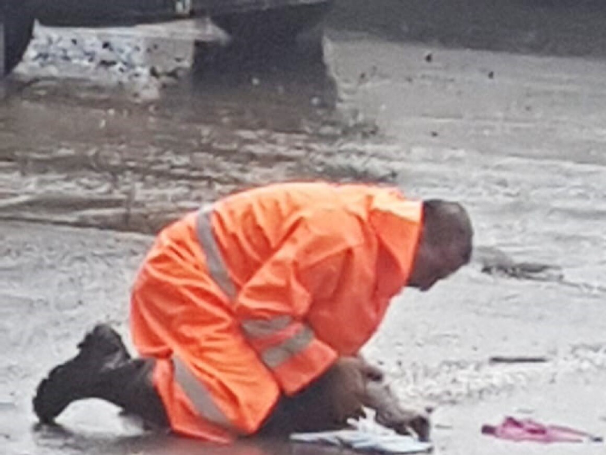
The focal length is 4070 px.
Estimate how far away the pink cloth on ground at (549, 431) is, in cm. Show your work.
Endpoints: (484, 425), (603, 440)
Real size ≈ 36.0 cm
Apparent size = √((603 - 484)² + (440 - 425)²) = 120 px
Depth = focal length · real size / apparent size = 4070 · 36.0 / 120 = 1221.0 cm
